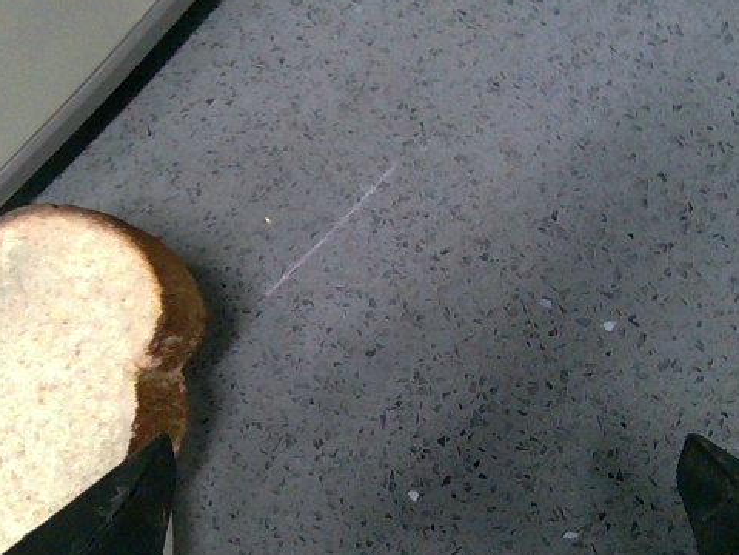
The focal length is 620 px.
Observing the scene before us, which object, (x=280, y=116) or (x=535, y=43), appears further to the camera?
(x=280, y=116)

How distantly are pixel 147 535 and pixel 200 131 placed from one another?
0.574 ft

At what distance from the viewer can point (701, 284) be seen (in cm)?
15.8

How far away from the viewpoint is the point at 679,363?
154 millimetres

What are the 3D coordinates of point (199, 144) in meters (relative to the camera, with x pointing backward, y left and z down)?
(-0.230, 0.063, -0.049)

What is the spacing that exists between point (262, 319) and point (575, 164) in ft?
0.351

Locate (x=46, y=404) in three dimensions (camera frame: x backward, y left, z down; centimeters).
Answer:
(-18.2, 9.8, 3.9)

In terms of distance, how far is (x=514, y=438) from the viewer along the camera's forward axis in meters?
0.162

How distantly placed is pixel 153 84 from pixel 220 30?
34 mm

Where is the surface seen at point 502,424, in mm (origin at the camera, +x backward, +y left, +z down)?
(-164, -36, 40)

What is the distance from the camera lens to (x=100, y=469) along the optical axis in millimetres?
166

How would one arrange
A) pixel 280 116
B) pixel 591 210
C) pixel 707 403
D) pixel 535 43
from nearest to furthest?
pixel 707 403 < pixel 591 210 < pixel 535 43 < pixel 280 116

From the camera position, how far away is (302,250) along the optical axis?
0.202 metres

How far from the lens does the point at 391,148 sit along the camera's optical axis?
0.663 feet

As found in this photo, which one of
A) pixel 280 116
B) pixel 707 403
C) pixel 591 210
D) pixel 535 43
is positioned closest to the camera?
pixel 707 403

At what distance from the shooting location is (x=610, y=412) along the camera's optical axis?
156mm

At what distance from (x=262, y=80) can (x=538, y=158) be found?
0.350 ft

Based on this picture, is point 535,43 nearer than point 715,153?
No

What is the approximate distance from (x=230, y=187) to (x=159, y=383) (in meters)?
0.081

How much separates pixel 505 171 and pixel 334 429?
9.2 centimetres

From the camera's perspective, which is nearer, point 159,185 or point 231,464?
point 231,464

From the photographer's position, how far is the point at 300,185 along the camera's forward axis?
21.0 centimetres

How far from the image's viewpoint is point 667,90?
175mm
